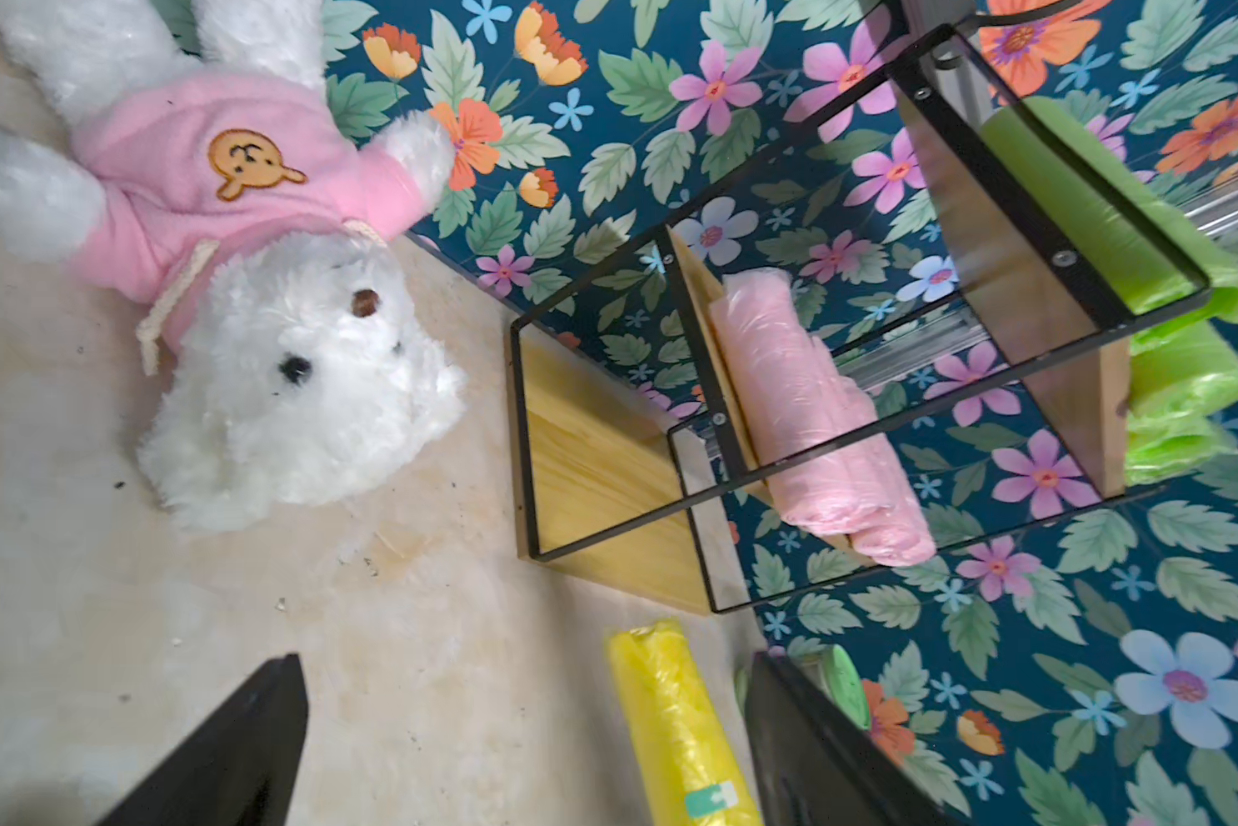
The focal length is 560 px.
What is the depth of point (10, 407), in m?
0.219
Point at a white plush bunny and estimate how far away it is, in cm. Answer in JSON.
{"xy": [217, 206], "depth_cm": 24.4}
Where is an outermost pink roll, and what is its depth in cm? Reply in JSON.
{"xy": [844, 494], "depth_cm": 31.2}
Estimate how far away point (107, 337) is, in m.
0.258
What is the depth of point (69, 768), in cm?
19.0
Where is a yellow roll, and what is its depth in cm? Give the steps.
Location: (694, 783)
Edges: (638, 762), (725, 738)
Size in pixels = sqrt((725 - 638)^2 + (762 - 738)^2) = 90 px
Actual size ≈ 5.1 cm
Depth = focal length * actual size / size in pixels = 560 * 5.1 / 90 = 31.7 cm
